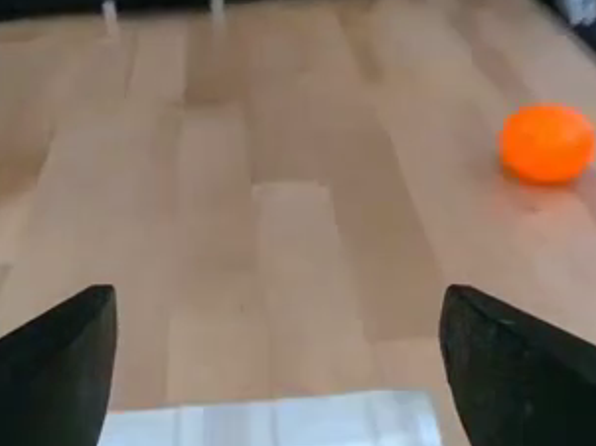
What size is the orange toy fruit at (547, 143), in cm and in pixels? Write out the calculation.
Actual span: about 4.6 cm
Opposite edges: (547, 105), (547, 182)
Apparent span = 182 - 105 = 77 px
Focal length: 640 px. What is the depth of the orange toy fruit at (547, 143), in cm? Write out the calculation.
Distance from the camera = focal length * actual span / apparent span = 640 * 4.6 / 77 = 38.2 cm
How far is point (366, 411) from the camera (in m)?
0.26
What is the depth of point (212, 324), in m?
0.32
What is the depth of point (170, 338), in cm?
31.2
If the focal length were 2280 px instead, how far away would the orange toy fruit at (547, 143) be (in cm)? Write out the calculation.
Distance from the camera = focal length * actual span / apparent span = 2280 * 4.6 / 77 = 136.2 cm
